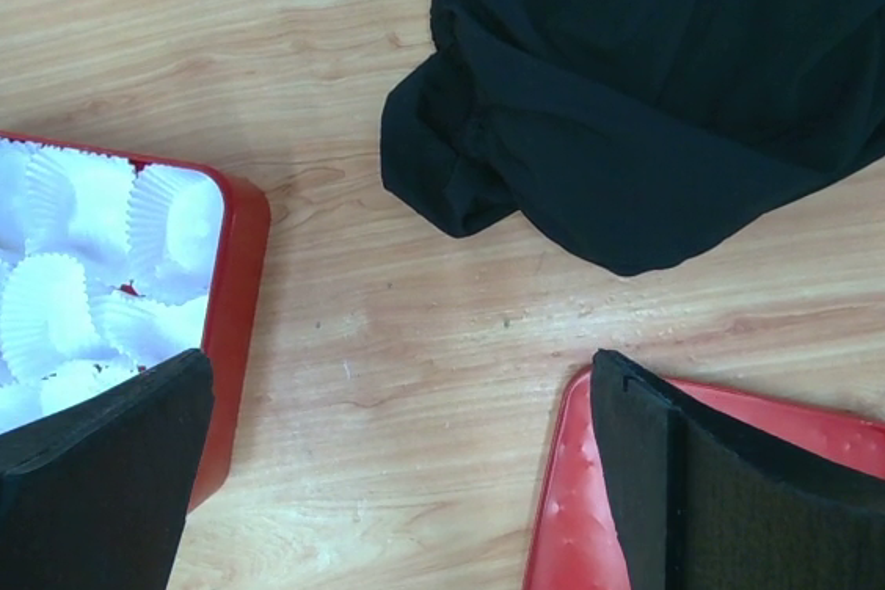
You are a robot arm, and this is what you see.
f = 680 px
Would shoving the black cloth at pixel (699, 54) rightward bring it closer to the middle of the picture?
No
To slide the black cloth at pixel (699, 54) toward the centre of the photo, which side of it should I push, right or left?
Right
